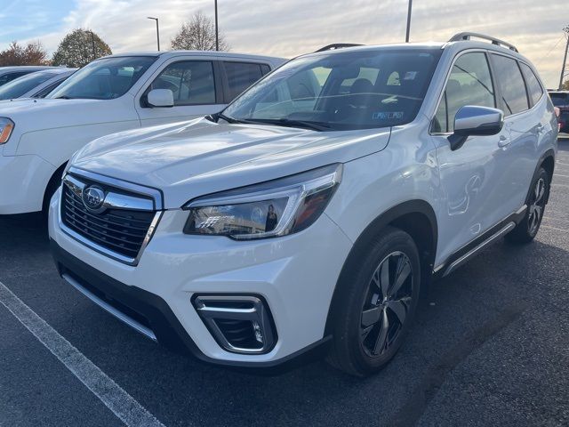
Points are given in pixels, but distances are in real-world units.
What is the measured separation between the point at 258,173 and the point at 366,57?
1.75 meters

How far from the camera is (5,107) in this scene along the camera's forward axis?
177 inches

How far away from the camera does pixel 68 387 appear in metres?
2.48

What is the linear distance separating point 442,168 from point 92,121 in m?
3.25

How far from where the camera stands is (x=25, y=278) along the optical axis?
3.80m

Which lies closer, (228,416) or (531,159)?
(228,416)

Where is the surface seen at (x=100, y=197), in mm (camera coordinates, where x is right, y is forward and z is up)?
(-882, 2309, 79)

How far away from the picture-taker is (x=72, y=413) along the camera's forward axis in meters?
2.29

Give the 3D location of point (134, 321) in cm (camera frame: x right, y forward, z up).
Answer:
(-70, 226, -51)

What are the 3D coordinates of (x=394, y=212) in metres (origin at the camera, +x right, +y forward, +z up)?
(0.54, 2.37, 0.01)

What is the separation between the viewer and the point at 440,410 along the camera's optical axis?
2.35 meters

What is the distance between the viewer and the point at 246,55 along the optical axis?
19.7 feet

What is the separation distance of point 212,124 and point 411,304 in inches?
69.8

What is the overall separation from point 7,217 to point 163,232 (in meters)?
2.66

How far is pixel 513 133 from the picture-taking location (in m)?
3.61

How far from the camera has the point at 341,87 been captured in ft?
10.6

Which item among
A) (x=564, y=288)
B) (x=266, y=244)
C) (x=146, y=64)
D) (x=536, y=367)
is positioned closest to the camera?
(x=266, y=244)

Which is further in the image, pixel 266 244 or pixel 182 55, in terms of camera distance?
pixel 182 55

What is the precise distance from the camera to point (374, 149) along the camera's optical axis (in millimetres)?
2350

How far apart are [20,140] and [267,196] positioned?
2954 millimetres

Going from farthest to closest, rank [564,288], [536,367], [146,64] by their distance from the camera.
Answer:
1. [146,64]
2. [564,288]
3. [536,367]

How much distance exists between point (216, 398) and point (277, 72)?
2.56 metres
